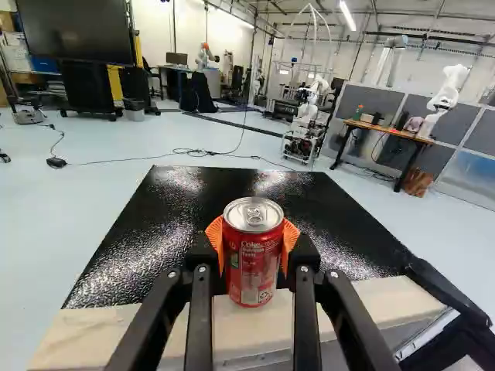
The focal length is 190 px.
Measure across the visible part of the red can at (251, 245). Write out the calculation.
Physical span: about 11.3 cm
Edges: (249, 306), (254, 197)
Span in the image = sqrt((254 - 249)^2 + (306 - 197)^2) = 109 px
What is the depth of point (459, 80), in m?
1.744
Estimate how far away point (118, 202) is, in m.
1.467
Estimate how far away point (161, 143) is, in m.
2.723
